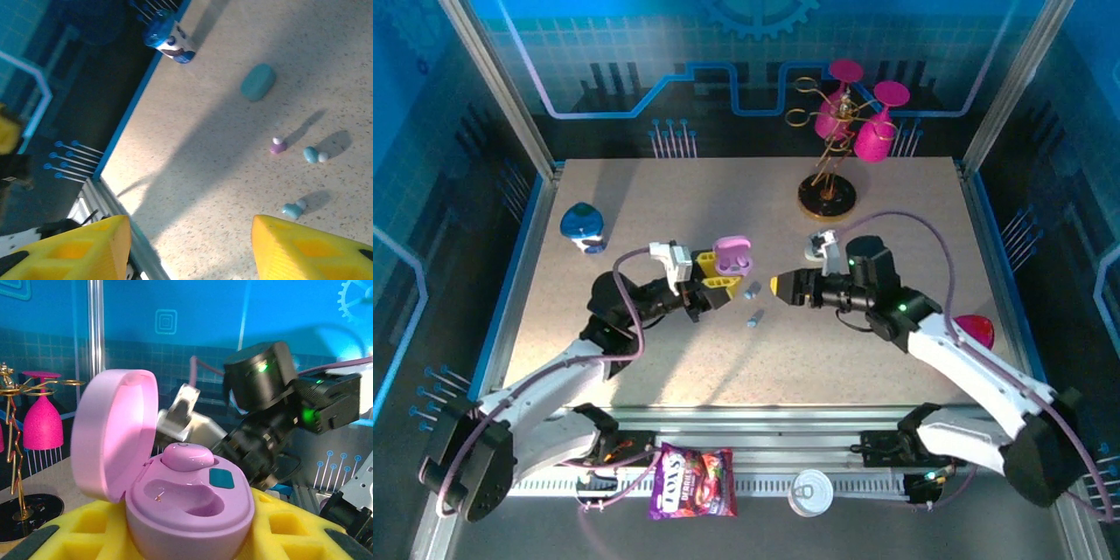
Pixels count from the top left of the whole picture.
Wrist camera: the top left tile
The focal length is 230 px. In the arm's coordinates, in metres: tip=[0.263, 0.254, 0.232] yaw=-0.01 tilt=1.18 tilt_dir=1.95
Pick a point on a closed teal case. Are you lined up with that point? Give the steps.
Closed teal case: pixel (258, 81)
Where the gripper would land if it went straight down: (335, 262)
Error right in the image ≈ -0.021 m
Error up in the image ≈ 0.250 m
Image right, in the arm's axes = (cos(yaw), sin(yaw)) = (cos(-0.01), sin(-0.01)) = (1.000, -0.010)
Image up, in the arm's axes = (-sin(yaw), cos(yaw)) = (0.010, 1.000)
Move = error right × image right + error up × image up = -0.021 × (1.000, -0.010) + 0.250 × (0.010, 1.000) = (-0.019, 0.250) m
Goal = tip + move = (0.263, 0.254) + (-0.019, 0.250) = (0.244, 0.504) m
Distance to move = √((-0.019)² + 0.250²) = 0.251 m
Lined up (within 0.02 m)? 0.251 ≥ 0.02, so no
